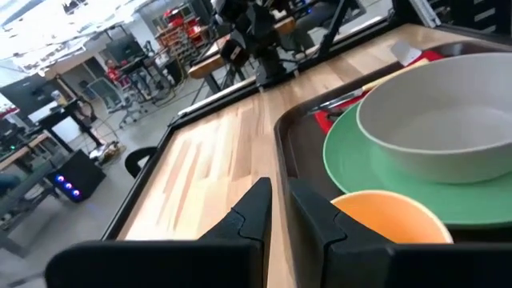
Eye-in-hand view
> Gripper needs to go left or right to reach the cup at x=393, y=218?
Right
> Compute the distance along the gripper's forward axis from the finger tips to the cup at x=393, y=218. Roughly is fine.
6 cm
